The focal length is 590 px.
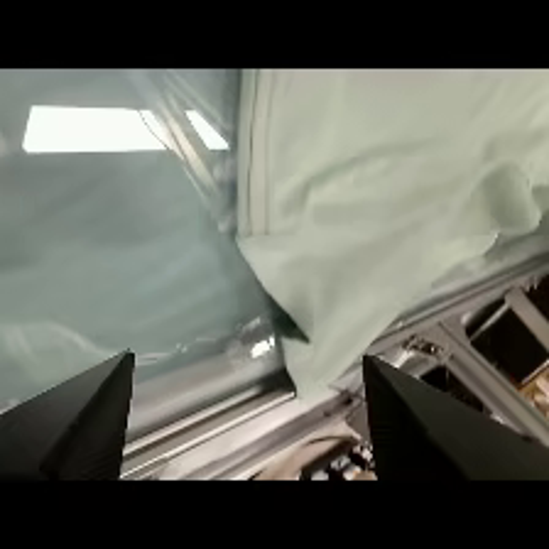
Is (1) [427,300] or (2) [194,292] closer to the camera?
(2) [194,292]

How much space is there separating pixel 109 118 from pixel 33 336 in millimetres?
86

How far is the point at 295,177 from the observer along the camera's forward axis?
0.222 meters

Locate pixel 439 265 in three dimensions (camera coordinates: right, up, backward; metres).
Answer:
(0.130, 0.013, -0.415)

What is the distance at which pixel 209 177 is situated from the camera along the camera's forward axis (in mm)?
198

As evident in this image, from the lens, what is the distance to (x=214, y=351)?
0.301 metres

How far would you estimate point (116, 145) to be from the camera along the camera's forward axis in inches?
6.42

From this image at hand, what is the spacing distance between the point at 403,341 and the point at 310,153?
283 millimetres

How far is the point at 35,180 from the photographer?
15.2 centimetres

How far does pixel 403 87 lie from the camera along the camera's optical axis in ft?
0.726

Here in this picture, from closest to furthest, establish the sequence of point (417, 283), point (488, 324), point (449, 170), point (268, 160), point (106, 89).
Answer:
point (106, 89), point (268, 160), point (449, 170), point (417, 283), point (488, 324)

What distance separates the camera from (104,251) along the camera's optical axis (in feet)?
0.629

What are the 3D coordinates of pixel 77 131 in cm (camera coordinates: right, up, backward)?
(-4.6, 3.9, -15.1)

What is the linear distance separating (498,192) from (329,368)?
0.523 feet

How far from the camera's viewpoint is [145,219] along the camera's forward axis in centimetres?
19.3

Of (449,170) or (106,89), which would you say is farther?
(449,170)

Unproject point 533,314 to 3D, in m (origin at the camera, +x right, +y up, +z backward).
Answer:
(0.276, -0.031, -0.585)

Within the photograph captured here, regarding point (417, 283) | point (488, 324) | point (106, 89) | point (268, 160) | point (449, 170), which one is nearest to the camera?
point (106, 89)

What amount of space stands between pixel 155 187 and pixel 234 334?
131 millimetres

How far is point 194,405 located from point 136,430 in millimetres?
40

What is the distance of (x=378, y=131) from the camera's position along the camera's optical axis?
0.775 ft

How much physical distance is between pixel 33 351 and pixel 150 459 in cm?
15.8

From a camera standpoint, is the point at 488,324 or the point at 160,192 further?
the point at 488,324
